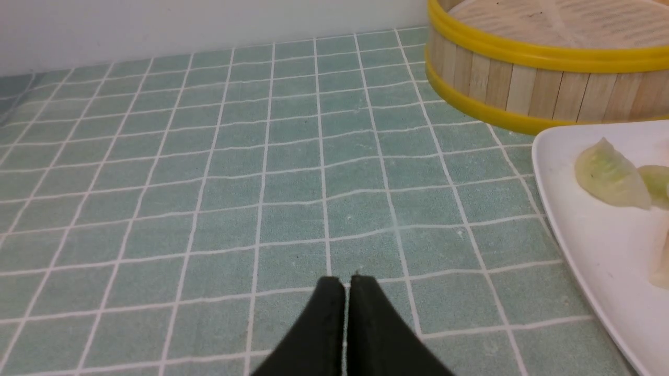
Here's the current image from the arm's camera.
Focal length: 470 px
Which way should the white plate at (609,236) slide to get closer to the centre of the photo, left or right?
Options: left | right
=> left
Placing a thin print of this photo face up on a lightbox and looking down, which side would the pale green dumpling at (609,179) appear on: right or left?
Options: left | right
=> right
